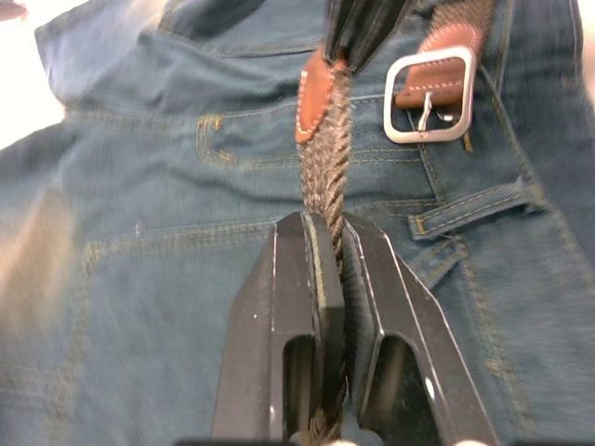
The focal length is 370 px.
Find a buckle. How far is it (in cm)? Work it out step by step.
Location: (441, 135)
Edge pixels: (385, 94), (472, 94)
Apparent size = 472 - 385 = 87 px
Physical size ~ 4.4 cm
Depth = focal length * physical size / apparent size = 370 * 4.4 / 87 = 18.7 cm
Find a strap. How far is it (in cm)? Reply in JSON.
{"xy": [461, 22], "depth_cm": 19.4}
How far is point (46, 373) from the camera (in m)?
0.202
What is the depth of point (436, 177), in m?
0.172
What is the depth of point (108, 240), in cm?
23.6
